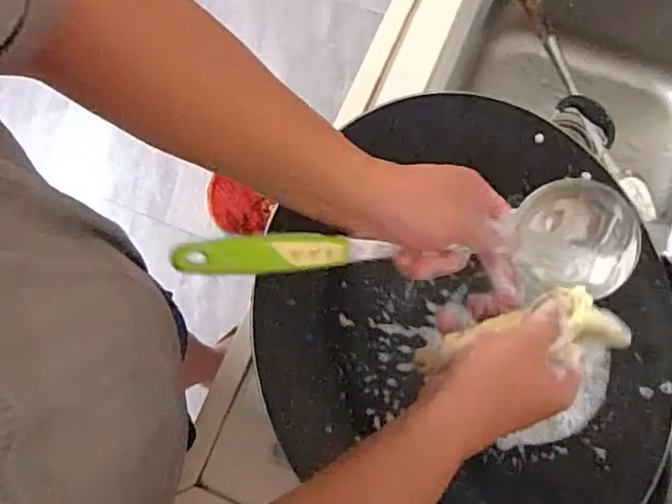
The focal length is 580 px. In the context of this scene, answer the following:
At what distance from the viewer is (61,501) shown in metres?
0.275

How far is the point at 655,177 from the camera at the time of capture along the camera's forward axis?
81.5 centimetres

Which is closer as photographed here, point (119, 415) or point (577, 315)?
point (119, 415)

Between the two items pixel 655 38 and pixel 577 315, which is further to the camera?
pixel 655 38

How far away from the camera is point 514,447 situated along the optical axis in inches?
23.81

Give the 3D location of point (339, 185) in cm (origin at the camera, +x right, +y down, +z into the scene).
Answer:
(0.2, -4.4, 38.7)

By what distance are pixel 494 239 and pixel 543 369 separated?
4.03 inches

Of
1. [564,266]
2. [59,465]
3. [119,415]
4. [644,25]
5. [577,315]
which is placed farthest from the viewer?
[644,25]

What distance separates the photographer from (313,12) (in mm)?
1639

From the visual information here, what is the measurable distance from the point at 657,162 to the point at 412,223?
2.016ft

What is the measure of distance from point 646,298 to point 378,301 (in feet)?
0.943

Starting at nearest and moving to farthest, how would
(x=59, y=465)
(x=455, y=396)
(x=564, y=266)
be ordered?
(x=59, y=465), (x=455, y=396), (x=564, y=266)

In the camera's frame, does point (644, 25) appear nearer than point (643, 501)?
No

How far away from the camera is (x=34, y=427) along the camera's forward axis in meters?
0.271

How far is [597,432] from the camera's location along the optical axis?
23.91 inches

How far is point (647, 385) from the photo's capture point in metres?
0.612

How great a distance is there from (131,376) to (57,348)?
0.059 m

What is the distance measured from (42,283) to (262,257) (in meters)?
0.134

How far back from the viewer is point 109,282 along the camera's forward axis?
14.41 inches

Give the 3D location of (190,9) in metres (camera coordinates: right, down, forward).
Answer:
(-0.092, -0.154, 0.368)

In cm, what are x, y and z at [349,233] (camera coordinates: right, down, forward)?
(1.0, -1.3, 41.5)

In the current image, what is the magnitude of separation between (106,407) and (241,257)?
12.2 cm

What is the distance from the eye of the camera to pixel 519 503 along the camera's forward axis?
0.572 meters
